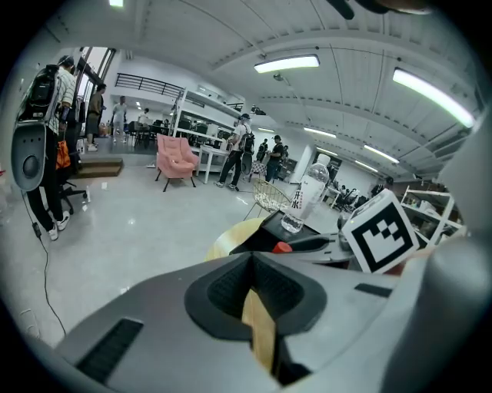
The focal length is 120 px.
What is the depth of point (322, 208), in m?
3.785
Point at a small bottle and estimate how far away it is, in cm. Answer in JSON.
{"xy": [310, 191], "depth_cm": 27.0}
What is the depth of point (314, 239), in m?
0.181
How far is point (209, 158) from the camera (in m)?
2.238
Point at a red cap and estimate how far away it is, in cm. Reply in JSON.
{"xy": [280, 247], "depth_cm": 18.9}
